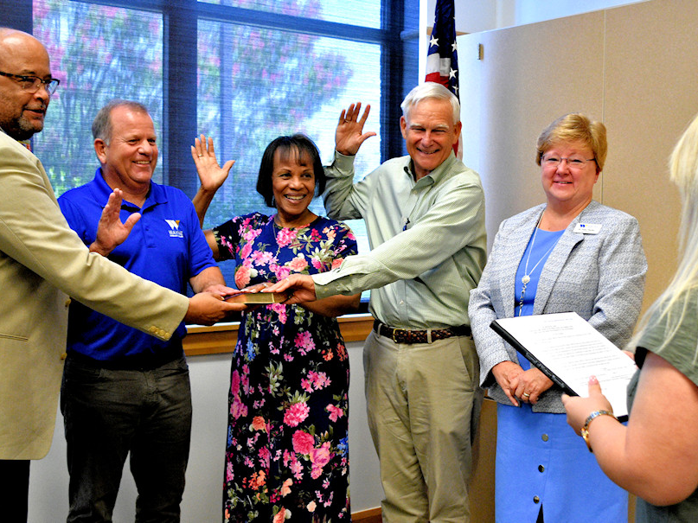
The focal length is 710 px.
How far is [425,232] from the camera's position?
235cm

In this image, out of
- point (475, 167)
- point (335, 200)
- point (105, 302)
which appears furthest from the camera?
point (475, 167)

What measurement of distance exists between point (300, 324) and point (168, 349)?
0.45 metres

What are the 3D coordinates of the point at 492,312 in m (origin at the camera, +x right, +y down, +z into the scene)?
(0.46, 0.16, 2.28)

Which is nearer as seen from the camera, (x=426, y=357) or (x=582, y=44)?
(x=426, y=357)

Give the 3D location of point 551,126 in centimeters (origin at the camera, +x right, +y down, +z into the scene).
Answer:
(64, -43, 223)

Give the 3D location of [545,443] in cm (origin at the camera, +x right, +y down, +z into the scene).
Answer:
(59, 54, 212)

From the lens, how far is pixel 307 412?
2395 mm

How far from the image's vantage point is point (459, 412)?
241cm

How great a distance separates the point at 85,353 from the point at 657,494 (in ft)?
5.43

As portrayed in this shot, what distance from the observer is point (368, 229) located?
270 cm

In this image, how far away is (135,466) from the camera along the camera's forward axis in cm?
225

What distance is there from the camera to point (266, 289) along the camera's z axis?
7.39 ft

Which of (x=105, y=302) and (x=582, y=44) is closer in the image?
(x=105, y=302)

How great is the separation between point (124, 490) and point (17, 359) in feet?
4.46

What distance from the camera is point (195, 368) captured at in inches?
118

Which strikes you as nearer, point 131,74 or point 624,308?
point 624,308

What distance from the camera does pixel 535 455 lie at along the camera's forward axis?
84.3 inches

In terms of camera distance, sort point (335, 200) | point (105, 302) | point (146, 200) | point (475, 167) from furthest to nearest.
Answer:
point (475, 167), point (335, 200), point (146, 200), point (105, 302)

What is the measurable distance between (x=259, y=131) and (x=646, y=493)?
255 centimetres

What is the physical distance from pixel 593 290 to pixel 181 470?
141cm

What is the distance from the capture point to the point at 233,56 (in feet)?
10.4

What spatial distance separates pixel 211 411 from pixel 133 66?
1.50m
